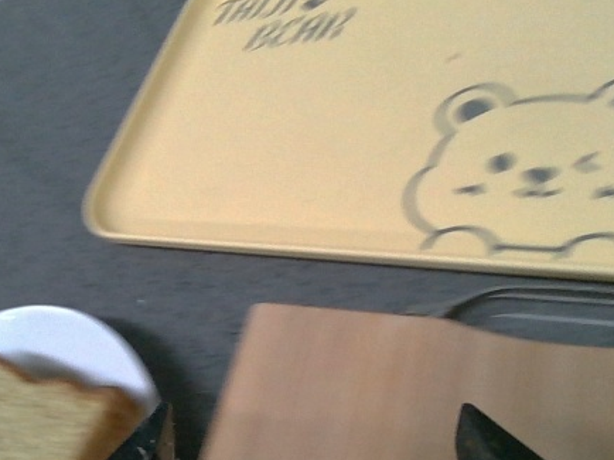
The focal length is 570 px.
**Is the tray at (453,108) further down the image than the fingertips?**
no

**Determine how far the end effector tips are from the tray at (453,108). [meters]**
0.212 meters

